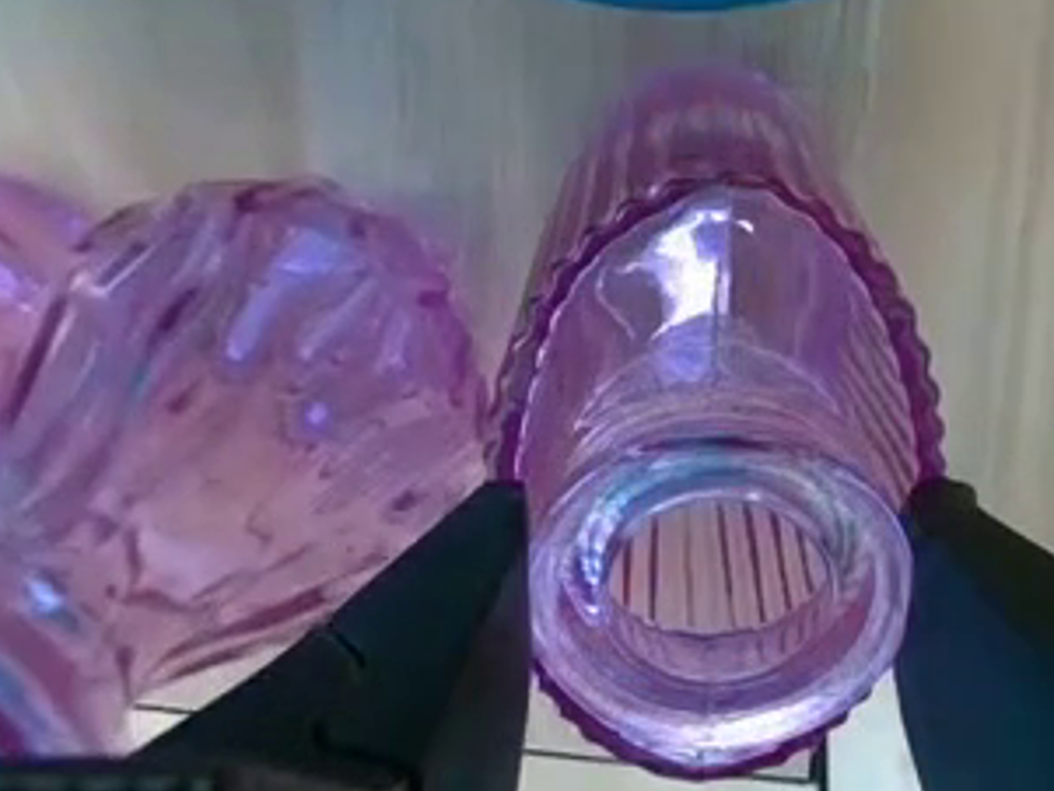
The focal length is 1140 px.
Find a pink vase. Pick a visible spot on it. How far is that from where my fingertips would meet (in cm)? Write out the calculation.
Where the fingertips would meet: at (726, 542), depth ≈ 11.0 cm
Pink vase: at (719, 400), depth ≈ 10.6 cm
Ahead = object depth − fingertip depth = 10.6 − 11.0 = -0.4 cm
Right of the fingertips ≈ -0.1 cm
Down from the fingertips ≈ -1.4 cm
Distance = √(ahead² + right² + down²) = √((-0.4)² + (-0.1)² + (-1.4)²) = 1.5 cm
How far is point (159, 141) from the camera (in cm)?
18.3
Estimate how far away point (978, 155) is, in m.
0.207
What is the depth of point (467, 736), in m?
0.068
